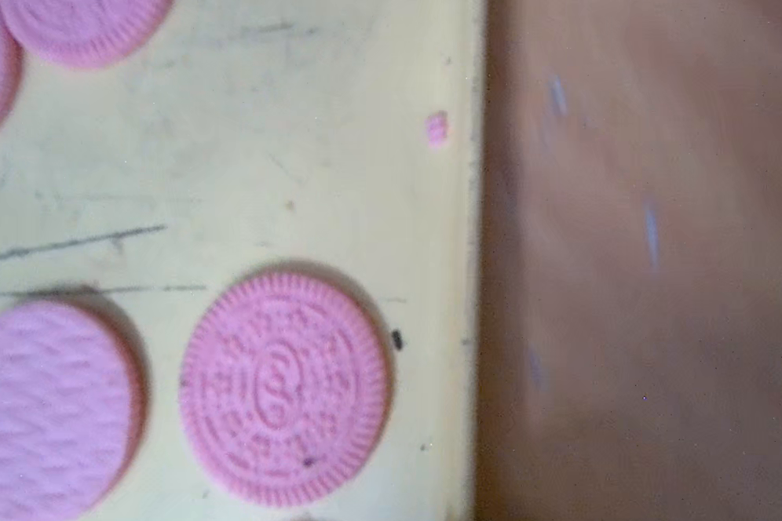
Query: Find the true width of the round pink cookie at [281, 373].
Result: Around 4.2 centimeters, I'd say.
